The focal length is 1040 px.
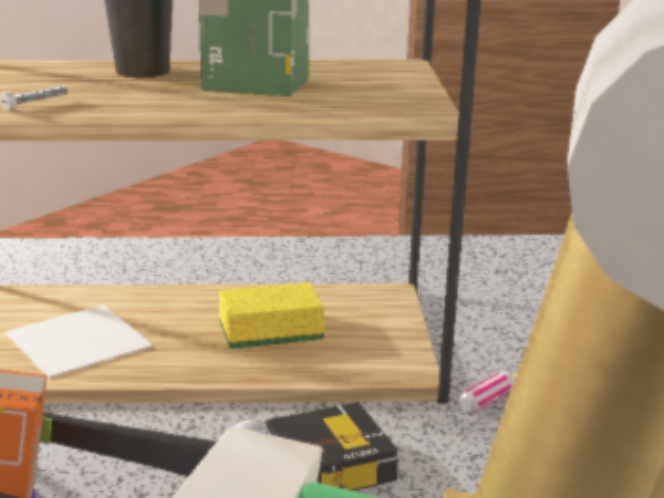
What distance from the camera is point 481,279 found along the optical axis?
115.4 cm

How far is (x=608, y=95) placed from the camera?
35.3cm

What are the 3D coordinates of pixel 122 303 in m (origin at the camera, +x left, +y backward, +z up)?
(0.214, -1.047, -0.056)

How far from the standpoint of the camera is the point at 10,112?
826 mm

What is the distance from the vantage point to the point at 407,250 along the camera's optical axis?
122.4 cm

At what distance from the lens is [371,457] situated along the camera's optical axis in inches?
30.75

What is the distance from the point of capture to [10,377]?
0.577 m

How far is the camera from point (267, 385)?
0.904m

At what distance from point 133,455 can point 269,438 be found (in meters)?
0.083

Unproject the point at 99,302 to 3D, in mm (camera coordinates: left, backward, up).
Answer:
(238, -1050, -54)

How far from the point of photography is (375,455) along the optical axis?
0.782m
